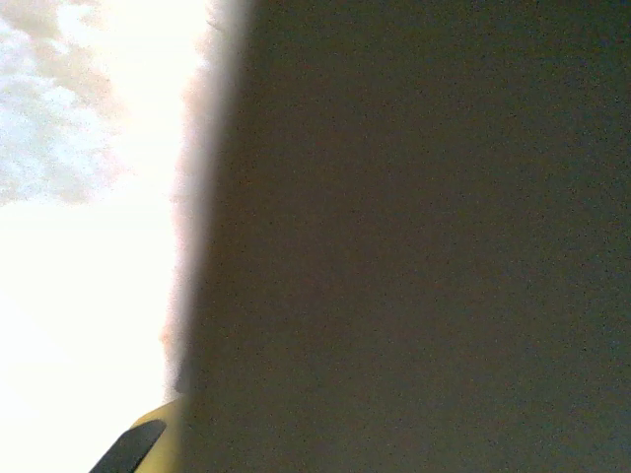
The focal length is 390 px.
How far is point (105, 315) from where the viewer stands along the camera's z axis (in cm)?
26.5

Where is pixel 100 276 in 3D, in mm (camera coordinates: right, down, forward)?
(-145, 25, 268)

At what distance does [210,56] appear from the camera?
0.386 metres

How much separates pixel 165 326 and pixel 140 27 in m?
0.258

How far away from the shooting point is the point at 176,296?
12.04 inches

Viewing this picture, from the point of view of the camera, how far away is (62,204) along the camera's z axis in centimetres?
26.1

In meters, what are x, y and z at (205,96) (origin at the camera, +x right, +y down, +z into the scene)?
(-0.099, -0.138, 0.371)

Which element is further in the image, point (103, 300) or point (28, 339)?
point (103, 300)

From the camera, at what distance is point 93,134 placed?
0.286 metres

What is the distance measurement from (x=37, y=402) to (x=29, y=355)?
2.8 cm

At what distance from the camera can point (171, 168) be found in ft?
1.074

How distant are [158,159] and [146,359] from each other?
0.159 m

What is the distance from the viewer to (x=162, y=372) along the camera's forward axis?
284mm

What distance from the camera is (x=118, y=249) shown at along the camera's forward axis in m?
0.281

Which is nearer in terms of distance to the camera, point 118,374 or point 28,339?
point 28,339

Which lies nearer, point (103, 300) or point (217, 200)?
point (103, 300)
